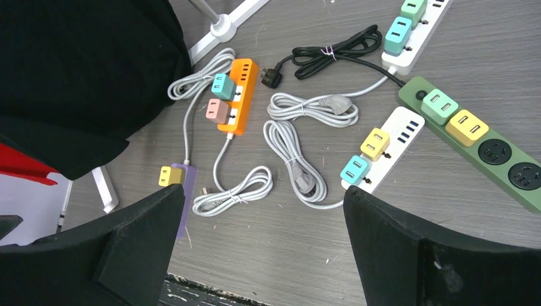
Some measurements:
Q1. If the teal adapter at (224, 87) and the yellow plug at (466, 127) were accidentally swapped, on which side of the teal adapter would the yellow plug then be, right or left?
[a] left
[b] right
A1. a

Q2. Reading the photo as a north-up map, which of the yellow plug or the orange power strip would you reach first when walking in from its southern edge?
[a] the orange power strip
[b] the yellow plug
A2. b

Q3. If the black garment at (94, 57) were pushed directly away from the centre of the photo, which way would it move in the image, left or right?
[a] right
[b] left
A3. b

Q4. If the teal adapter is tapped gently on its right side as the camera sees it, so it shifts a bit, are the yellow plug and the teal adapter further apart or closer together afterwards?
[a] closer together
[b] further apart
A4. b

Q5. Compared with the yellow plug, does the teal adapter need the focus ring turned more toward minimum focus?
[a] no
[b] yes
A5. a

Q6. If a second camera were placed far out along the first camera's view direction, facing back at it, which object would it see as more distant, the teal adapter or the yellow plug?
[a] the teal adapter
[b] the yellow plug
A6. b

